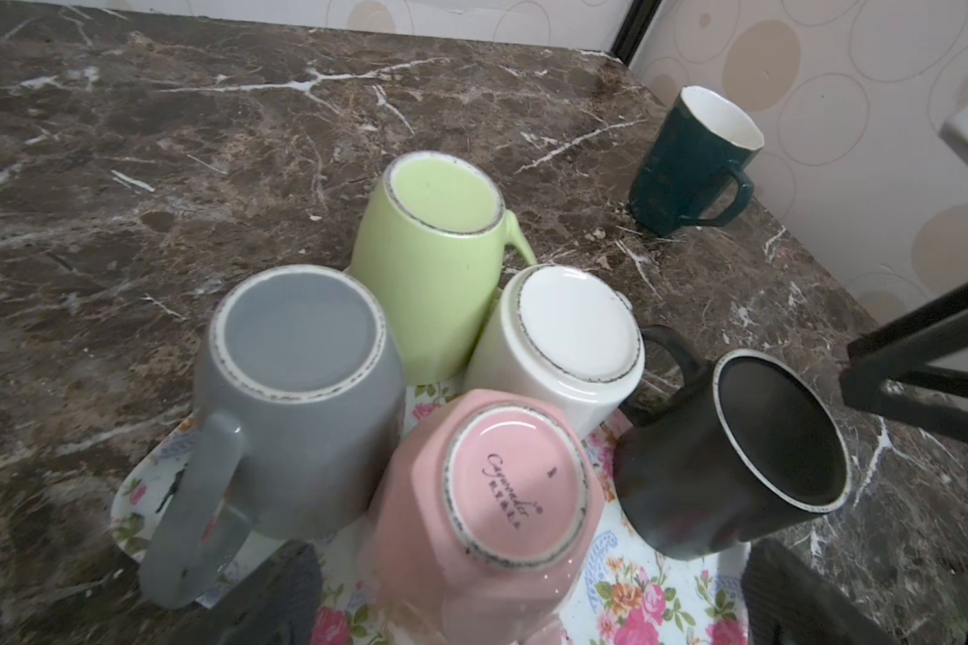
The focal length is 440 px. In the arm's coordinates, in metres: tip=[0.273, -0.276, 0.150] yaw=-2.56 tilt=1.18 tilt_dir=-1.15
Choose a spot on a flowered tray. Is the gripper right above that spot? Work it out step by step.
Flowered tray: pixel (653, 616)
Spot straight below the gripper: (484, 595)
Offset right in the image ≈ 0.129 m
Offset up in the image ≈ 0.012 m (measured in the arm's xy plane; from this camera angle, the point appears below the landing spot)
Image right, in the arm's axes = (cos(yaw), sin(yaw)) = (cos(-2.56), sin(-2.56)) = (-0.836, -0.549)
Image up, in the arm's axes = (-sin(yaw), cos(yaw)) = (0.549, -0.836)
Move = offset right × image right + offset up × image up = 0.129 × (-0.836, -0.549) + 0.012 × (0.549, -0.836) = (-0.101, -0.081) m
New position = tip + move = (0.273, -0.276) + (-0.101, -0.081) = (0.172, -0.357) m
Length of the move = √((-0.101)² + (-0.081)²) = 0.129 m
Lined up (within 0.02 m)? 0.129 ≥ 0.02, so no
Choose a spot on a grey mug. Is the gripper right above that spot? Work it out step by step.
Grey mug: pixel (299, 379)
Spot straight below the gripper: (484, 595)
Offset right in the image ≈ -0.062 m
Offset up in the image ≈ 0.054 m
Image right, in the arm's axes = (cos(yaw), sin(yaw)) = (cos(-2.56), sin(-2.56)) = (-0.836, -0.549)
Image up, in the arm's axes = (-sin(yaw), cos(yaw)) = (0.549, -0.836)
Move = offset right × image right + offset up × image up = -0.062 × (-0.836, -0.549) + 0.054 × (0.549, -0.836) = (0.081, -0.011) m
New position = tip + move = (0.273, -0.276) + (0.081, -0.011) = (0.354, -0.287) m
Length of the move = √(0.081² + (-0.011)²) = 0.082 m
Lined up (within 0.02 m)? 0.082 ≥ 0.02, so no
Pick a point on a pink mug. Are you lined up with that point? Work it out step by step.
Pink mug: pixel (489, 498)
Spot straight below the gripper: (484, 595)
Offset right in the image ≈ 0.000 m
Offset up in the image ≈ 0.023 m
Image right, in the arm's axes = (cos(yaw), sin(yaw)) = (cos(-2.56), sin(-2.56)) = (-0.836, -0.549)
Image up, in the arm's axes = (-sin(yaw), cos(yaw)) = (0.549, -0.836)
Move = offset right × image right + offset up × image up = 0.000 × (-0.836, -0.549) + 0.023 × (0.549, -0.836) = (0.013, -0.019) m
New position = tip + move = (0.273, -0.276) + (0.013, -0.019) = (0.286, -0.295) m
Length of the move = √(0.013² + (-0.019)²) = 0.023 m
Lined up (within 0.02 m)? 0.023 ≥ 0.02, so no
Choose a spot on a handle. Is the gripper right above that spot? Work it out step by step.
Handle: pixel (186, 557)
Spot straight below the gripper: (484, 595)
Offset right in the image ≈ -0.084 m
Offset up in the image ≈ 0.014 m
Image right, in the arm's axes = (cos(yaw), sin(yaw)) = (cos(-2.56), sin(-2.56)) = (-0.836, -0.549)
Image up, in the arm's axes = (-sin(yaw), cos(yaw)) = (0.549, -0.836)
Move = offset right × image right + offset up × image up = -0.084 × (-0.836, -0.549) + 0.014 × (0.549, -0.836) = (0.078, 0.034) m
New position = tip + move = (0.273, -0.276) + (0.078, 0.034) = (0.351, -0.242) m
Length of the move = √(0.078² + 0.034²) = 0.085 m
Lined up (within 0.02 m)? 0.085 ≥ 0.02, so no
